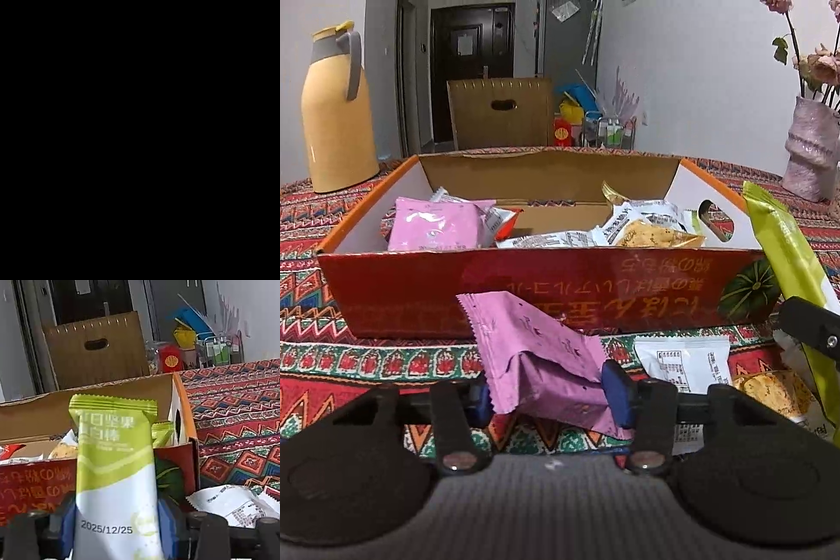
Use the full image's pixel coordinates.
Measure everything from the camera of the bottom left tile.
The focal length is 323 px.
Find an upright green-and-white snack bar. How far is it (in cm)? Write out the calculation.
Position in the image: (115, 457)
Edge pixels: (76, 491), (156, 490)
Apparent size = √((156 - 76)² + (491 - 490)²) = 80 px
Actual size ≈ 3.5 cm
Distance = focal length × actual size / apparent size = 323 × 3.5 / 80 = 14.1 cm
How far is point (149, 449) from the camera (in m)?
0.161
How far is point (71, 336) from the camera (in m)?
1.256
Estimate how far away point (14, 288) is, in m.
3.489
